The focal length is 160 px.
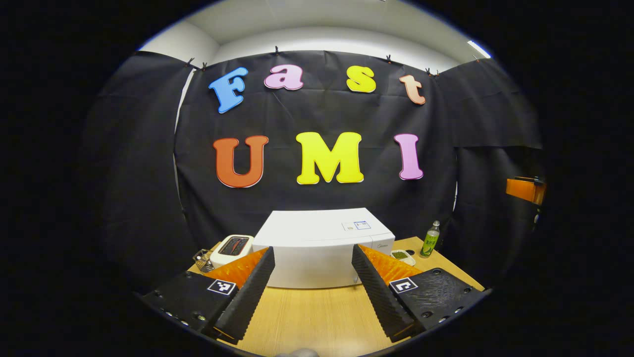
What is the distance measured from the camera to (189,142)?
2.116 feet

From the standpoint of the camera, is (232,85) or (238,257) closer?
(238,257)

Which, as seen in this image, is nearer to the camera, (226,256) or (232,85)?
(226,256)

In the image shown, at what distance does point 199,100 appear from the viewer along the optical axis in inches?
24.89

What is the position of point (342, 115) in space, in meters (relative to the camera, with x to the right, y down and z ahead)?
(0.141, -0.398, 0.774)

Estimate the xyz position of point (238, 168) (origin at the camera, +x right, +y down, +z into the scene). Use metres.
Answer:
(-0.393, -0.072, 0.736)

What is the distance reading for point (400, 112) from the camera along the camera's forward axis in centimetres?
75.6

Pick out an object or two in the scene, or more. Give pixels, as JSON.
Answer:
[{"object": "tabletop", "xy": [317, 312]}]

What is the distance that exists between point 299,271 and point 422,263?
52.0cm

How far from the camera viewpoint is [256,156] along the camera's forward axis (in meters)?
0.745

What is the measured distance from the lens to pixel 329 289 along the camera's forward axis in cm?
41.6

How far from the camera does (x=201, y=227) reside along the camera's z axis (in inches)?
28.12

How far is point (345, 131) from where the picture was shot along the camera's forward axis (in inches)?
30.93

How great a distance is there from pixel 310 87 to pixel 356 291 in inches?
42.49

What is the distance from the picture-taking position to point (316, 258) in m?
0.369

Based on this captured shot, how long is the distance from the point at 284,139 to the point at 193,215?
28.51 inches

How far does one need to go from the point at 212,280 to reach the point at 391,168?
0.897 m
